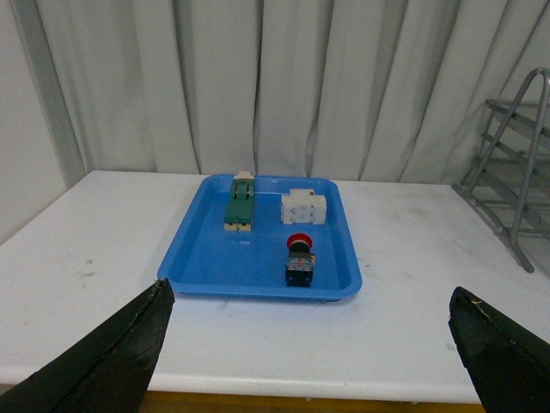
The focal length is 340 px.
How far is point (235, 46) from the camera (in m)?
0.589
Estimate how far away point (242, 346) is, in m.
0.385
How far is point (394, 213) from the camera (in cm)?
63.7
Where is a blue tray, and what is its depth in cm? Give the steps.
Location: (210, 260)
Endpoints: (177, 232), (351, 241)
Span in the image = sqrt((351 - 177)^2 + (241 - 232)^2) = 174 px
Actual span: about 26.1 cm
Distance = focal length * actual span / span in the image = 340 * 26.1 / 174 = 51.0 cm
